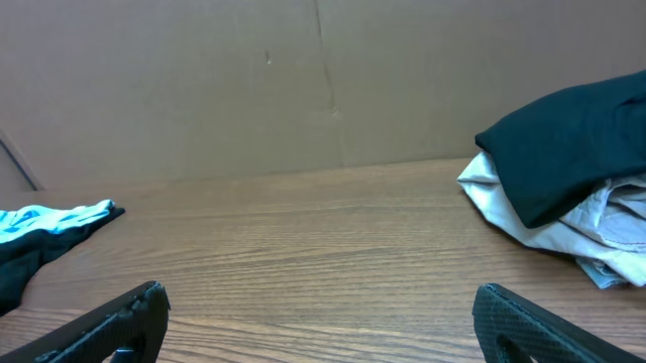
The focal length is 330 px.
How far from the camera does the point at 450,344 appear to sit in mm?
274

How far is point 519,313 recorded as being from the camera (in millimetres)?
74

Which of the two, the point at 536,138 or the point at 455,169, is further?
the point at 455,169

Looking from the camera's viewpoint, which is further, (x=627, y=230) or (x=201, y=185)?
(x=201, y=185)

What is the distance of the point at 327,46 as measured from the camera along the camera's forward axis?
544mm

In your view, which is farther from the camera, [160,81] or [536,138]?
[160,81]

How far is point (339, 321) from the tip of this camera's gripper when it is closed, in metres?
0.246

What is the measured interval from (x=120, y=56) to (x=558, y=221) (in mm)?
743

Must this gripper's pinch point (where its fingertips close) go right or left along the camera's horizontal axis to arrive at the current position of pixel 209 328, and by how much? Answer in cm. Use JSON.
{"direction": "left", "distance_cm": 11.5}

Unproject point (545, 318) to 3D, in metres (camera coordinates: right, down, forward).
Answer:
(0.048, 0.029, 0.069)

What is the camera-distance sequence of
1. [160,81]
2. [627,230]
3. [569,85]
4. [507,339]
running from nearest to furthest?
[507,339]
[627,230]
[569,85]
[160,81]

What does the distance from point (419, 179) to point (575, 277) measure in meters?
0.266

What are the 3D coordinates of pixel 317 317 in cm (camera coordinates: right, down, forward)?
(-0.3, 13.7, 32.6)

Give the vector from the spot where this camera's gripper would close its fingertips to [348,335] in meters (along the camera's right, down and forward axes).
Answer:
(0.027, 0.108, 0.206)

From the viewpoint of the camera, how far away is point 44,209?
2.178 ft

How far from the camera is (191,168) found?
2.380 feet

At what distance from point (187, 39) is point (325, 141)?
31.0cm

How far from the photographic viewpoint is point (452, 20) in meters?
0.494

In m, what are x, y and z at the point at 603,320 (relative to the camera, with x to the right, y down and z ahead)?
(0.235, 0.116, 0.269)

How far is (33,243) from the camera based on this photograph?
526mm

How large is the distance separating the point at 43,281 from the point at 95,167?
38.2 cm

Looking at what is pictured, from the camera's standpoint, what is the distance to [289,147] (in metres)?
0.650

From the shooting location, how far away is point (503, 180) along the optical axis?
1.101 ft

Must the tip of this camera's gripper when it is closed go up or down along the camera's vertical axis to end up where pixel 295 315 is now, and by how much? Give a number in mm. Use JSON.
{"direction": "down", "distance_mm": 103}

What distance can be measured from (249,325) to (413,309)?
0.164 metres

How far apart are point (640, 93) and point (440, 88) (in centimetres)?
26.5

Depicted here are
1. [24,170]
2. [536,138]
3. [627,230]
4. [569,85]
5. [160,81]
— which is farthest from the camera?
[24,170]
